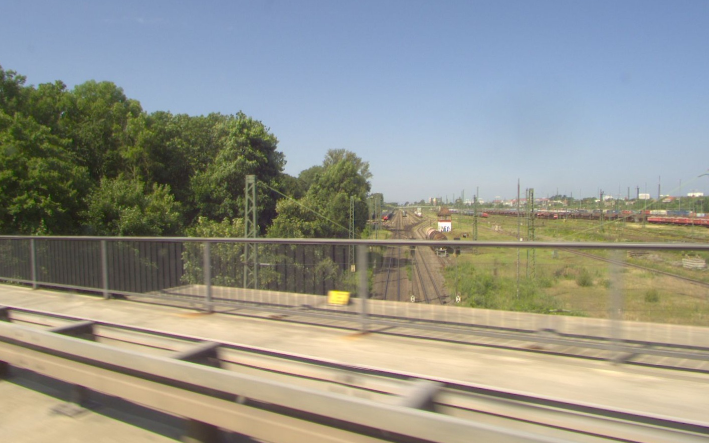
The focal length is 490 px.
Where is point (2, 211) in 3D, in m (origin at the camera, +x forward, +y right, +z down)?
(26.85, -20.49, -0.57)

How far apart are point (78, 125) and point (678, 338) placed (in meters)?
57.4

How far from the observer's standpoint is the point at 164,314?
6550mm

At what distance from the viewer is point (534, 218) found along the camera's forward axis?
60.2 metres

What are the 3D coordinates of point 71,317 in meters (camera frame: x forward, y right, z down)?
(6.41, -3.89, 1.27)

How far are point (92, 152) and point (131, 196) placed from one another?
16001 mm

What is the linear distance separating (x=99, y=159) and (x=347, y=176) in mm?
38274

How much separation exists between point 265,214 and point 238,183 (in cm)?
717

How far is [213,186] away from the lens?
58.0 m

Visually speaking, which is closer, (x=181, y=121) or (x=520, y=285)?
(x=520, y=285)

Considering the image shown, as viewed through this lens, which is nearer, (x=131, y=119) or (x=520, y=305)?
(x=520, y=305)

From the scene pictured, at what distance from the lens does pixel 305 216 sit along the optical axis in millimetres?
45215

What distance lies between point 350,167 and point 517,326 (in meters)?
43.1

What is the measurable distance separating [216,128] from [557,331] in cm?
4940

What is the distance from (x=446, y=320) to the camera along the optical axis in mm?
43981

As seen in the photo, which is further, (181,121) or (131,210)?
(181,121)

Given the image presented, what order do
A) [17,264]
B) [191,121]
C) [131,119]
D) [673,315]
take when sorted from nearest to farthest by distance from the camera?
1. [17,264]
2. [673,315]
3. [131,119]
4. [191,121]

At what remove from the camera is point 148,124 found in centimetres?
5671

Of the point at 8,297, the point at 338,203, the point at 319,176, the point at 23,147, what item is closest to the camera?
the point at 8,297

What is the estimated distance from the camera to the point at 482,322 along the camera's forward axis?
136 feet

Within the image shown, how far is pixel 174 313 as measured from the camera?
6.56 meters

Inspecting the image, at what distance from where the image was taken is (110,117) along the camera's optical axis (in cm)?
5220

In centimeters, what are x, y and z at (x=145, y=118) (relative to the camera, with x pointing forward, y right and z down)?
(5061, -2243, -1056)
